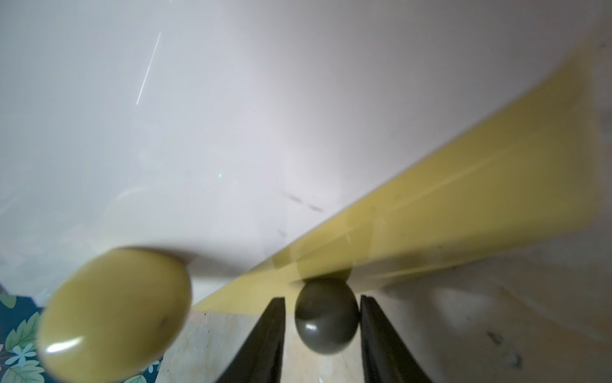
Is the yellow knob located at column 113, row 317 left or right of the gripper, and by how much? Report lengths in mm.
It's 45 mm left.

